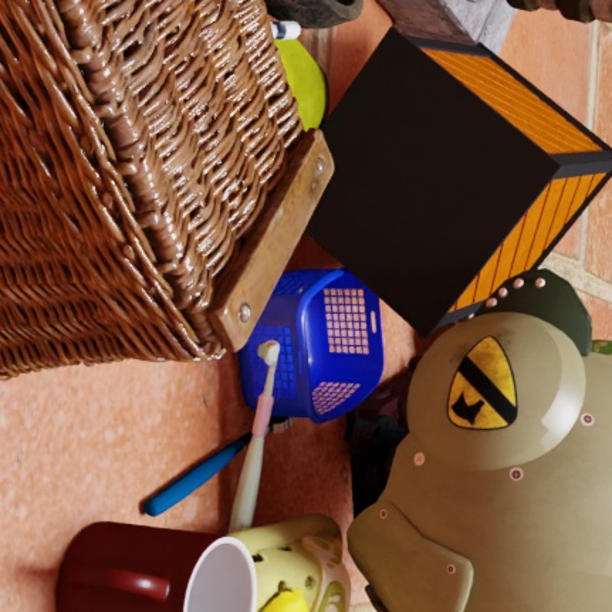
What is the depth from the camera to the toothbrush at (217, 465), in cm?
82.5
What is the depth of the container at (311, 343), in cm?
87.1
